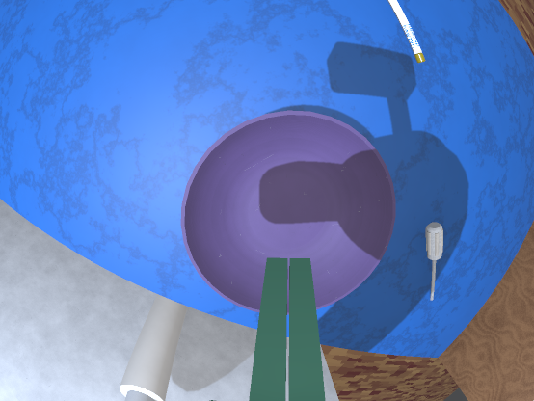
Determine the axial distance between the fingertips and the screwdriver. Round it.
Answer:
10 centimeters
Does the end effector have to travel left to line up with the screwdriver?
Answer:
no
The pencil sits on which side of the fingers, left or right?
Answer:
right
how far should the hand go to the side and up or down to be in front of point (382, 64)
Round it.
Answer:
right by 9 centimeters, up by 13 centimeters
